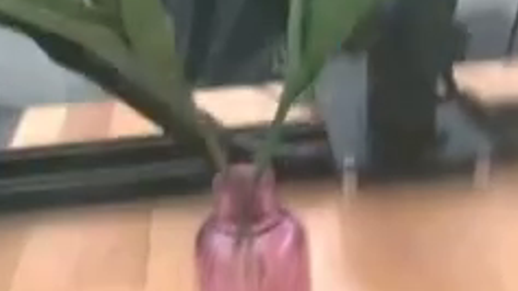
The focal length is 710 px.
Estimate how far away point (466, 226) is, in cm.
51.2
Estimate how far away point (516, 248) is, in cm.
48.8
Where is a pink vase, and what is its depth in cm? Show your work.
Pixel: (252, 239)
Edge pixels: (201, 289), (308, 279)
Size in pixels = √((308 − 201)² + (289 − 279)²) = 107 px
True size ≈ 5.5 cm
Depth = focal length × true size / size in pixels = 710 × 5.5 / 107 = 36.5 cm
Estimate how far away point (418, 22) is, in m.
0.502
